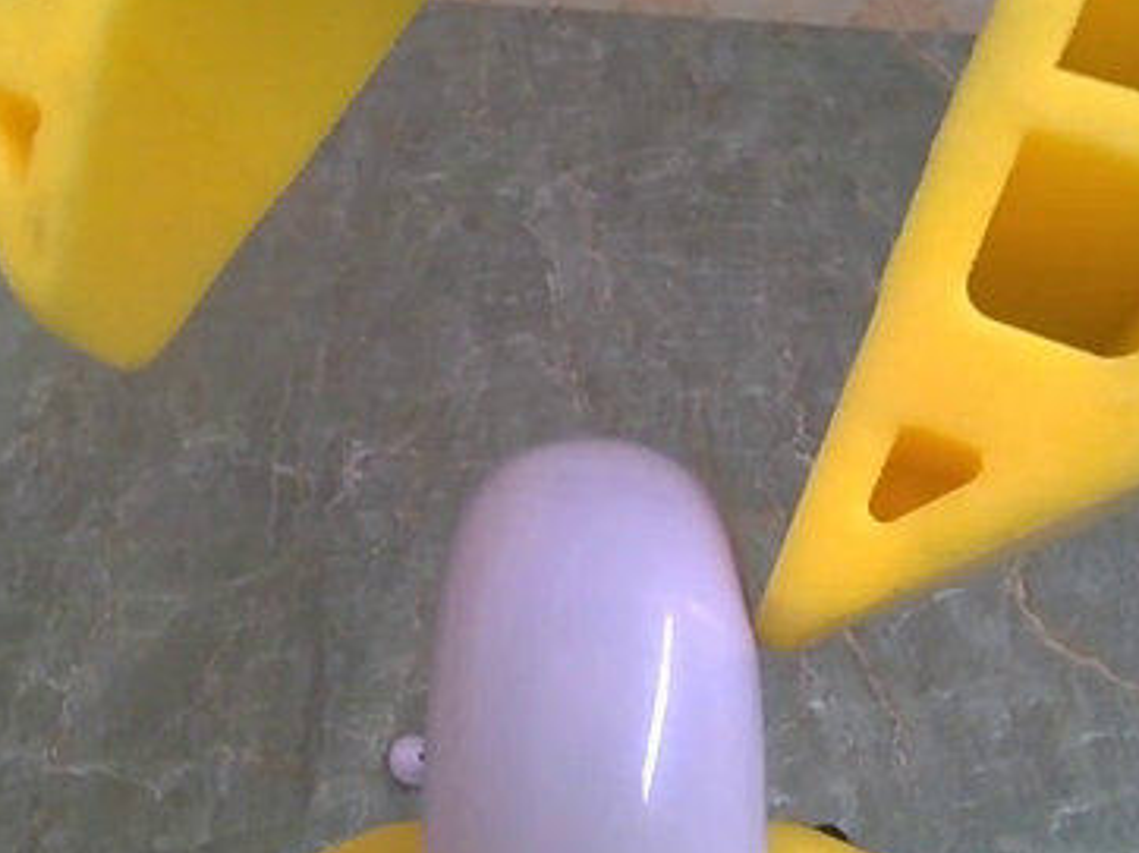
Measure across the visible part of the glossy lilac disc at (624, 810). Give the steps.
Real span ≈ 1.9 cm
Endpoints: (423, 810), (766, 810)
Span in pixels = 766 - 423 = 343 px
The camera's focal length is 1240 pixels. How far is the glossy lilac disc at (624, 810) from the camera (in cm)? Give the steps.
Depth = focal length * real span / span in pixels = 1240 * 1.9 / 343 = 6.9 cm
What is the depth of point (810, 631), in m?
0.07
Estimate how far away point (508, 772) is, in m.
0.07
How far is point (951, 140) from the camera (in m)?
0.07
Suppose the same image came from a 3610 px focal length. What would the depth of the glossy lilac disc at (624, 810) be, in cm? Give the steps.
Depth = focal length * real span / span in pixels = 3610 * 1.9 / 343 = 20.0 cm
